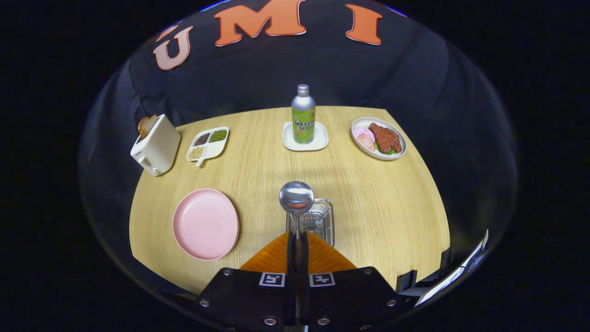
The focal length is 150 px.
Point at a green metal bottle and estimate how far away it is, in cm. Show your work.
Location: (303, 120)
Opposite edges: (291, 114), (315, 114)
Size in pixels = 315 - 291 = 24 px
Actual size ≈ 5.6 cm
Distance = focal length × actual size / size in pixels = 150 × 5.6 / 24 = 35.0 cm
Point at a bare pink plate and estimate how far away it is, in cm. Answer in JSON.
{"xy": [205, 224], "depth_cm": 29.9}
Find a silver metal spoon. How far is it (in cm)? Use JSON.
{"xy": [296, 197], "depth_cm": 15.6}
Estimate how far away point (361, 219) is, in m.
0.301
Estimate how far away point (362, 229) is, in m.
0.286
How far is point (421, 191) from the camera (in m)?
0.325
